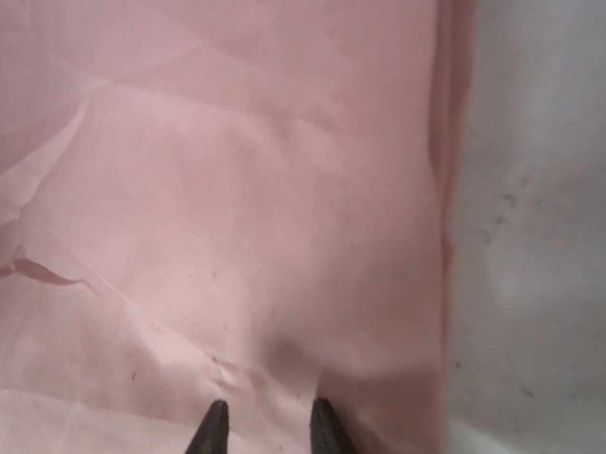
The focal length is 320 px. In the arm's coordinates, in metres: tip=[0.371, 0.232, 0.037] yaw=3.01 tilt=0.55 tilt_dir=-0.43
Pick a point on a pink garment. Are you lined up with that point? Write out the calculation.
Pink garment: at (165, 118)
Spot straight below the gripper: (290, 381)
Error right in the picture ~ -0.038 m
Error up in the picture ~ 0.079 m
Picture right, in the arm's axes = (cos(yaw), sin(yaw)) = (cos(3.01), sin(3.01)) = (-0.991, 0.131)
Picture up, in the arm's axes = (-sin(yaw), cos(yaw)) = (-0.131, -0.991)
Move = error right * picture right + error up * picture up = -0.038 * (-0.991, 0.131) + 0.079 * (-0.131, -0.991) = (0.027, -0.083) m
Goal = tip + move = (0.371, 0.232) + (0.027, -0.083) = (0.398, 0.149) m
Length of the move = sqrt(0.027**2 + (-0.083)**2) = 0.087 m
Lined up (within 0.02 m)? 0.087 >= 0.02, so no
